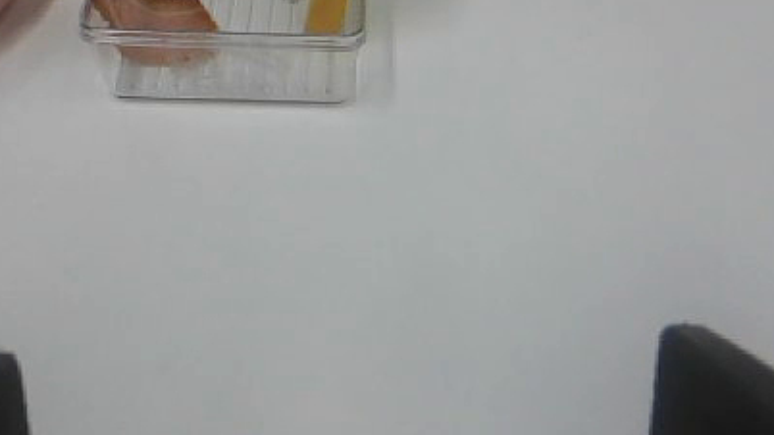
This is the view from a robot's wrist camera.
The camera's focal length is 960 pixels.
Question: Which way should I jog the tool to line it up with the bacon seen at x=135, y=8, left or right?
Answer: Left

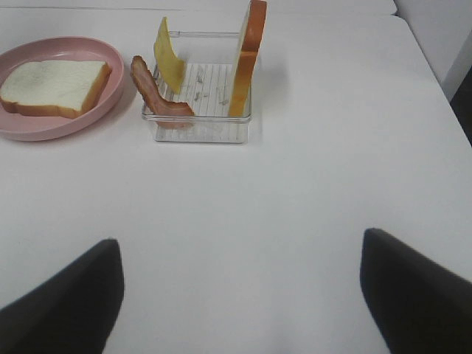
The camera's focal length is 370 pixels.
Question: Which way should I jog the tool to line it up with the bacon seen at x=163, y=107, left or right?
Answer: Left

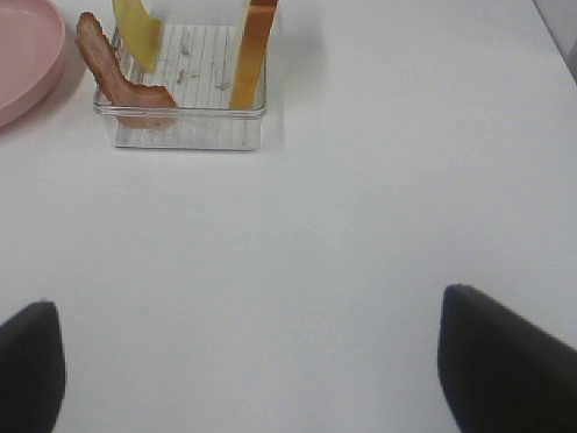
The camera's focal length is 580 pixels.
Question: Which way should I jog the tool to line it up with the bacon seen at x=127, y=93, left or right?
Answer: Left

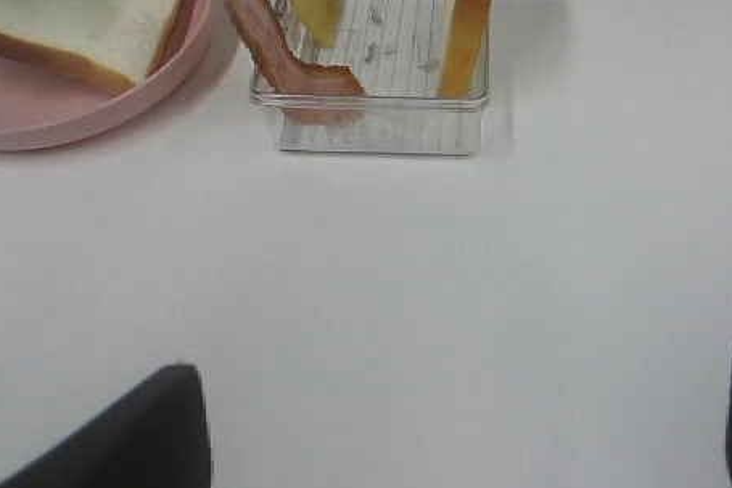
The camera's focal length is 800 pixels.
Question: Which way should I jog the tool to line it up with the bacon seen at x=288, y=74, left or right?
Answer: Left

